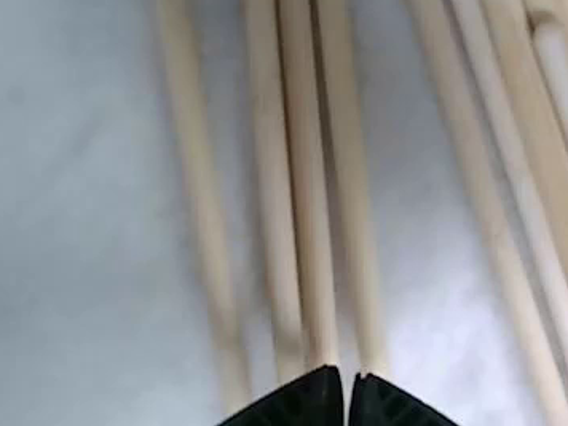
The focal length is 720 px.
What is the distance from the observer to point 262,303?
13.9 cm

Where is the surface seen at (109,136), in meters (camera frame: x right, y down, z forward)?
(-0.031, -0.014, 0.138)

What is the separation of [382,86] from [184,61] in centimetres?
3.6

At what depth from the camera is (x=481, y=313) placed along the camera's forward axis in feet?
0.444

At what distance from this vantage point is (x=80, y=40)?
0.450 feet

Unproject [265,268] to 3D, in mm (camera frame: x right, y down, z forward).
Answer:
(-4, 11, 138)

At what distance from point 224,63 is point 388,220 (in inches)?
1.64

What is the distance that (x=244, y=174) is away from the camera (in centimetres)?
13.8

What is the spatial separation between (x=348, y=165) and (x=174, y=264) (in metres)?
0.038

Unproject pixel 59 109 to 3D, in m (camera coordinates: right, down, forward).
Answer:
(-0.040, -0.018, 0.138)

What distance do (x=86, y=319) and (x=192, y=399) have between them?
0.97 inches

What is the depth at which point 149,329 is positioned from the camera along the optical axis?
139 mm

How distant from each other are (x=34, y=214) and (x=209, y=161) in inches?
1.30

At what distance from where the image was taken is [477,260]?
135 millimetres

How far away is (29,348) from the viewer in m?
0.139

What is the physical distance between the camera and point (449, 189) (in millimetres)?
134

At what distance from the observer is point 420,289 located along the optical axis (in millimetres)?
135

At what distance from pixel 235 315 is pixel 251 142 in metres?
0.033
